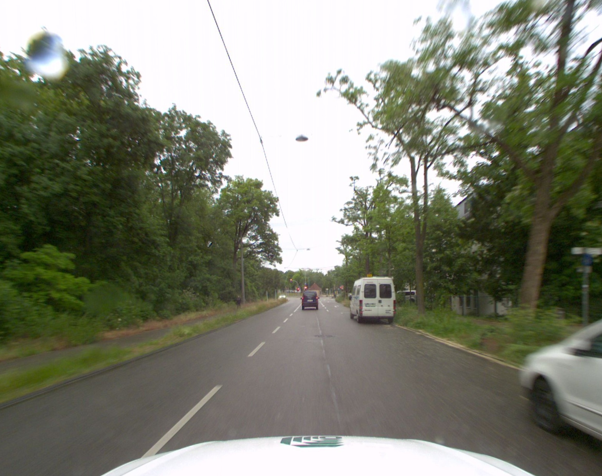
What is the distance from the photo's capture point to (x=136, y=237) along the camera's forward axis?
22.6 m

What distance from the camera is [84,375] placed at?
760 cm

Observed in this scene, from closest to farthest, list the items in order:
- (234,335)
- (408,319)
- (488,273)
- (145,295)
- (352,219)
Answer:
(234,335) < (408,319) < (488,273) < (145,295) < (352,219)

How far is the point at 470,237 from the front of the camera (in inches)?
753

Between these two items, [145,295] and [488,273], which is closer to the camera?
[488,273]

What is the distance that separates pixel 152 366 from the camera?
861 cm

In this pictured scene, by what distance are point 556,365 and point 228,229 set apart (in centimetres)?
5912

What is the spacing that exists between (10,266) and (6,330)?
22.8 feet

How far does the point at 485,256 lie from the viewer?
1875 cm

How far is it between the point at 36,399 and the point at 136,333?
12.4 m

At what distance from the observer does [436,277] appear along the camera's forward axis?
2746 centimetres

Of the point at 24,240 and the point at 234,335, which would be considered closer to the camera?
the point at 234,335

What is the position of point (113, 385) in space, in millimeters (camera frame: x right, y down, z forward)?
(-3416, 2657, 6592)

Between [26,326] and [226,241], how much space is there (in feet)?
159

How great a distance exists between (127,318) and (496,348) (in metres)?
17.6

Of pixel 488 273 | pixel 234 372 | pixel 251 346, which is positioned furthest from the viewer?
pixel 488 273

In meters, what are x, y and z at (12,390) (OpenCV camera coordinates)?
(-5.13, 2.67, 6.45)

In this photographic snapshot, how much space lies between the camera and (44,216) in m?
20.0

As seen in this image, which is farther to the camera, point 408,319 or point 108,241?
point 108,241

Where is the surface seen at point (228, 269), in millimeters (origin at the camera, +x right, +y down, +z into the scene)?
(-10201, 4498, 53505)

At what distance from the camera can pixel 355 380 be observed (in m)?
6.38

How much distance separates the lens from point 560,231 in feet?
48.6

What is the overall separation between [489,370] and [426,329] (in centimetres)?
780
